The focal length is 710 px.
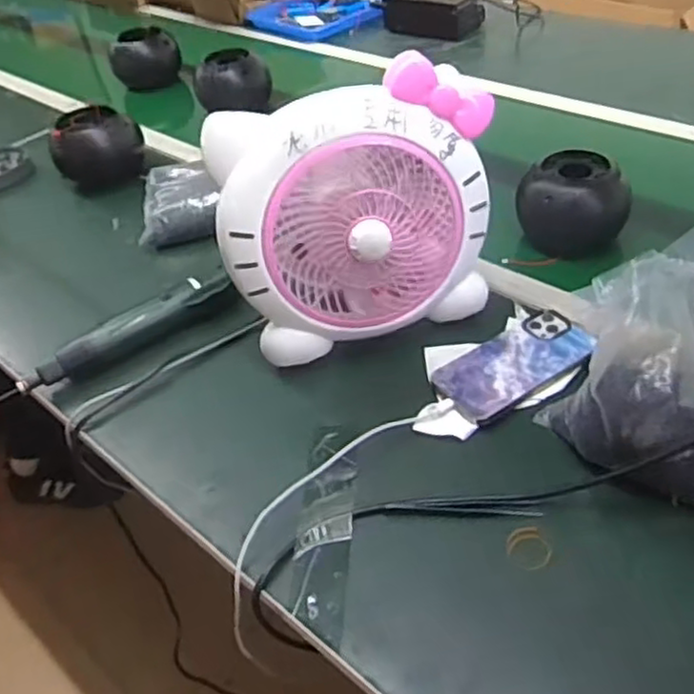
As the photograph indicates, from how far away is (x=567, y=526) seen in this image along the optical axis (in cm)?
55.3

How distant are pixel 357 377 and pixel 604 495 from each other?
281mm

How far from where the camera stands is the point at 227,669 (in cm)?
120.1

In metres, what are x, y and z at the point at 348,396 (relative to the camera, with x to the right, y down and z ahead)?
(0.003, 0.050, 0.744)

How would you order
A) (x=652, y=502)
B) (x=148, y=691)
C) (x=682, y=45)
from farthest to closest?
1. (x=148, y=691)
2. (x=682, y=45)
3. (x=652, y=502)

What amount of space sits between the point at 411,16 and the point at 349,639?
50.46 inches

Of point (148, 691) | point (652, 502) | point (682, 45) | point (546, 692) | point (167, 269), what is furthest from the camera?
point (148, 691)

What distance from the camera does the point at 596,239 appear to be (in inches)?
32.73

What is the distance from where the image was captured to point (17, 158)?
118.6 cm

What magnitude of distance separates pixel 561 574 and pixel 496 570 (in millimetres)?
49

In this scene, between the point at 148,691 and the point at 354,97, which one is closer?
the point at 354,97

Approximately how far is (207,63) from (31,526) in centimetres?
104.4

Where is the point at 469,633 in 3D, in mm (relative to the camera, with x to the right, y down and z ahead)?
(89, 205, 514)

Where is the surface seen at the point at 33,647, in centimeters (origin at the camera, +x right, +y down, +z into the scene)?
(-57.4, 55.3, 139.8)

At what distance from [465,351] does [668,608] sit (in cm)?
29.9

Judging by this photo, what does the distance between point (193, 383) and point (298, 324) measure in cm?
14.5

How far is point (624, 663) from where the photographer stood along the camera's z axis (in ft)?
1.571

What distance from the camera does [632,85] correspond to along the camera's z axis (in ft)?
3.887

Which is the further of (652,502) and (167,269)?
(167,269)

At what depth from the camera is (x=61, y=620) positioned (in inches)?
58.04

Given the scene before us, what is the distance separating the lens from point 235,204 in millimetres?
628

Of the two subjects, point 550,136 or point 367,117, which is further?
point 550,136

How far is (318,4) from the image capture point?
5.255 feet
